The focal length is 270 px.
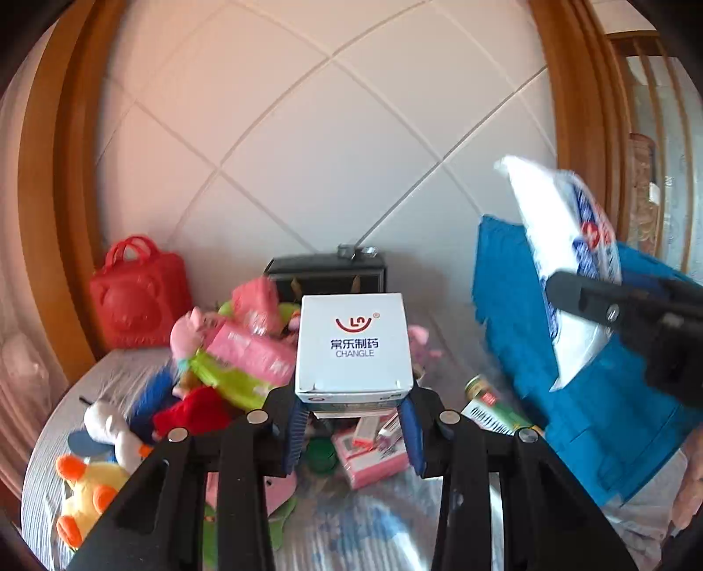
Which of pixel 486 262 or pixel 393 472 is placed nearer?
pixel 393 472

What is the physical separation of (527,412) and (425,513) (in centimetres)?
23.1

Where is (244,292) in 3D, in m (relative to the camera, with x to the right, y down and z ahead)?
(-0.191, -0.007, 0.459)

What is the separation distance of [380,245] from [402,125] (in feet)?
1.07

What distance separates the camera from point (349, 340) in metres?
0.09

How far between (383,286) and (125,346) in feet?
2.30

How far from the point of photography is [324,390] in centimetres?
7.9

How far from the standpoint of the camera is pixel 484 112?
0.57m

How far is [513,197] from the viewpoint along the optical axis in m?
0.68

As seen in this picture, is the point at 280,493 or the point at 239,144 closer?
the point at 280,493

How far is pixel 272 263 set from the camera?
2.044 feet

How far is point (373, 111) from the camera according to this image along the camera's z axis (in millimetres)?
557

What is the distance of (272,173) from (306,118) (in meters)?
0.16

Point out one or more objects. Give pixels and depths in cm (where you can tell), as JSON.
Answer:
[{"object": "striped cloth", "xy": [352, 527], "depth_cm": 23.6}, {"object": "white medicine box", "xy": [354, 347], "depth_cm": 8.5}, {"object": "red bag", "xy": [139, 299], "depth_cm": 49.3}, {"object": "black box", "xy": [327, 272], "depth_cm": 57.6}, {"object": "duck toy", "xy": [88, 492]}, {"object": "blue crate", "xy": [585, 404]}]

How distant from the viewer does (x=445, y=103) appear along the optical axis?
559mm

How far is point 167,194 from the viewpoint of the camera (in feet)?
1.84

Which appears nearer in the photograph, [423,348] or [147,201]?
[423,348]

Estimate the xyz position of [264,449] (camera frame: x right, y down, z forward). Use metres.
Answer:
(-0.025, 0.045, 0.067)
